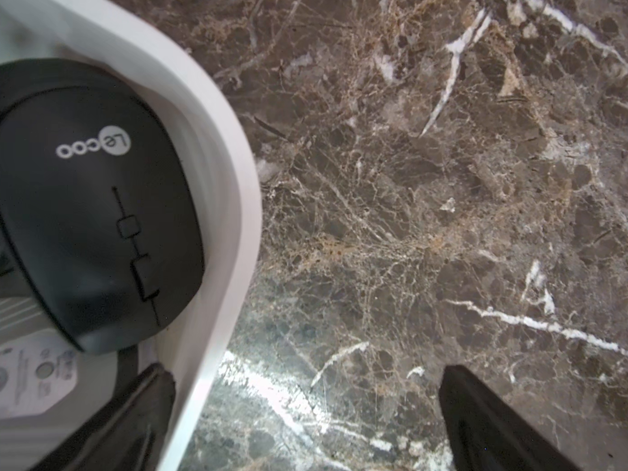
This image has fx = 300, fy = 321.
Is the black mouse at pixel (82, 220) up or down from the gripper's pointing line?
up
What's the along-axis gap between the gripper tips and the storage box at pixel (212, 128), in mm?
around 23 millimeters
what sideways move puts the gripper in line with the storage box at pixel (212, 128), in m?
left 0.027 meters
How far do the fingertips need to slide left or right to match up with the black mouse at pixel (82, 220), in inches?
left 2.8 inches
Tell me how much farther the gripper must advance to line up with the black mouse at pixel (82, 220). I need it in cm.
around 2.1 centimeters
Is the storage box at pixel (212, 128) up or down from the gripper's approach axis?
up
